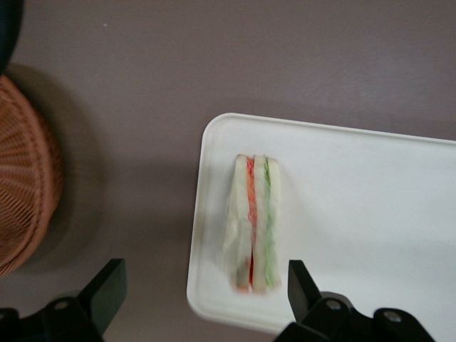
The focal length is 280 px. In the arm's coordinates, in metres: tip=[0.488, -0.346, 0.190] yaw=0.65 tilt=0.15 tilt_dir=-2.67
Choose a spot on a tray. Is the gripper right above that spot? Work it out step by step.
Tray: pixel (368, 219)
Spot straight below the gripper: (237, 203)
Error right in the picture ≈ 0.150 m
Error up in the picture ≈ -0.025 m
Picture right, in the arm's axes = (cos(yaw), sin(yaw)) = (cos(0.65), sin(0.65)) = (0.796, 0.605)
Picture up, in the arm's axes = (-sin(yaw), cos(yaw)) = (-0.605, 0.796)
Move = error right * picture right + error up * picture up = 0.150 * (0.796, 0.605) + (-0.025) * (-0.605, 0.796) = (0.135, 0.071) m
New position = tip + move = (0.488, -0.346) + (0.135, 0.071) = (0.623, -0.275) m
Distance to move = sqrt(0.135^2 + 0.071^2) = 0.153 m
Lined up (within 0.02 m)? 0.153 >= 0.02, so no
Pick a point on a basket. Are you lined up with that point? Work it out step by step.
Basket: pixel (43, 177)
Spot straight below the gripper: (237, 203)
Error right in the picture ≈ -0.218 m
Error up in the picture ≈ 0.031 m
Picture right, in the arm's axes = (cos(yaw), sin(yaw)) = (cos(0.65), sin(0.65)) = (0.796, 0.605)
Picture up, in the arm's axes = (-sin(yaw), cos(yaw)) = (-0.605, 0.796)
Move = error right * picture right + error up * picture up = -0.218 * (0.796, 0.605) + 0.031 * (-0.605, 0.796) = (-0.192, -0.107) m
New position = tip + move = (0.488, -0.346) + (-0.192, -0.107) = (0.296, -0.453) m
Distance to move = sqrt((-0.192)^2 + (-0.107)^2) = 0.220 m
Lined up (within 0.02 m)? 0.220 >= 0.02, so no
